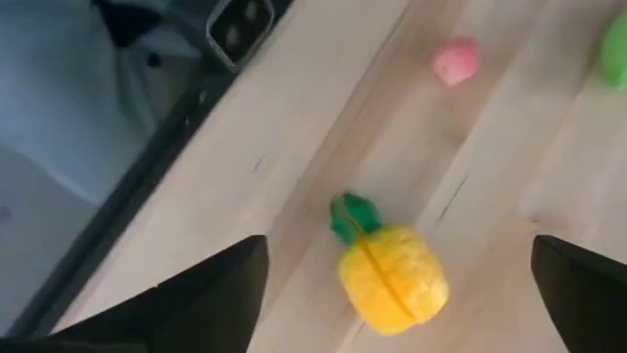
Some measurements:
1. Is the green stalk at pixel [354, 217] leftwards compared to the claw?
yes
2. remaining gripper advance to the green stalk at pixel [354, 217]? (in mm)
90 mm
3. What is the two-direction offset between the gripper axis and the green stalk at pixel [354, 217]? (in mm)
21 mm left; 31 mm down
